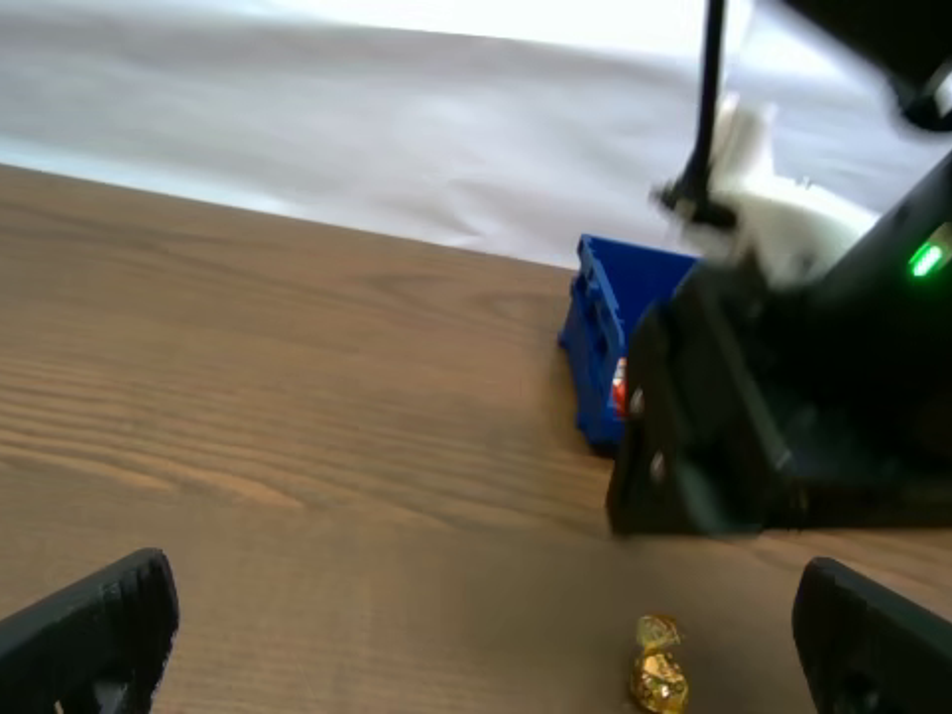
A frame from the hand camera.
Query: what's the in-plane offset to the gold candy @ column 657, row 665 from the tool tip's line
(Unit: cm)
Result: Right by 6.9 cm; down by 15.5 cm.
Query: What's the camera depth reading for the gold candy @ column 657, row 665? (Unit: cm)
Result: ~26.3 cm.
